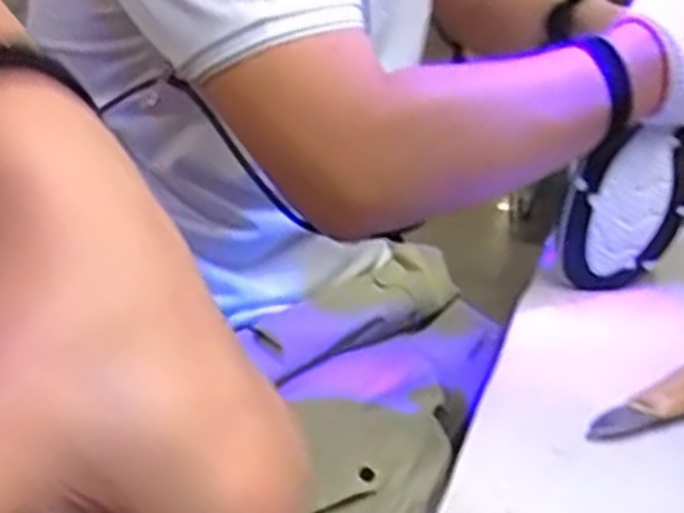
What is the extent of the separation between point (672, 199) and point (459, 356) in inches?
10.89

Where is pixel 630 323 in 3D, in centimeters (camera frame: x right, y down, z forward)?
(21.3, 5.0, 68.7)

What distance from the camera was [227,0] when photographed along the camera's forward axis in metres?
0.584

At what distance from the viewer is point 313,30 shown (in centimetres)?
59.7

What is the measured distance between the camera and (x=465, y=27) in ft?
3.461

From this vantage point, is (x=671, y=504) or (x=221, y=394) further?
(x=671, y=504)

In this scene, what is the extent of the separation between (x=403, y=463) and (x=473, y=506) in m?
0.300

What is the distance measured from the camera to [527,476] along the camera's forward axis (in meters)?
0.464

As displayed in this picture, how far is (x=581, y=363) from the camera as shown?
594mm

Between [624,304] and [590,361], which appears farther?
[624,304]

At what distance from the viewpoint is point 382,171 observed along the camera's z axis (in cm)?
59.3

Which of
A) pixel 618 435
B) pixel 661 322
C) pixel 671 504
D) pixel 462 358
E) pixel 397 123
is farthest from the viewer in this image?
pixel 462 358

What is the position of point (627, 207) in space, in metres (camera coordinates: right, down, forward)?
(0.225, -0.039, 0.734)

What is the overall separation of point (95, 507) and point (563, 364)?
434 mm

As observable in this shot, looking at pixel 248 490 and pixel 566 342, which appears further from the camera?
pixel 566 342

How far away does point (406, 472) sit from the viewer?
72.4 centimetres

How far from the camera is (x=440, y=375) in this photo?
2.882ft

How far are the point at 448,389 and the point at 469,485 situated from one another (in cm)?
42.8

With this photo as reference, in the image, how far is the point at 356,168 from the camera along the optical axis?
23.45 inches

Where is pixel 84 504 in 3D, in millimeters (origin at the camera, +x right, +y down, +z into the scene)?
(-53, 51, 198)

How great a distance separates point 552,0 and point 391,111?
1.395 ft

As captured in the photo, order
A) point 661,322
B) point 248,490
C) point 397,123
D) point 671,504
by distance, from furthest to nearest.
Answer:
1. point 661,322
2. point 397,123
3. point 671,504
4. point 248,490

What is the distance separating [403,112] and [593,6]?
375mm
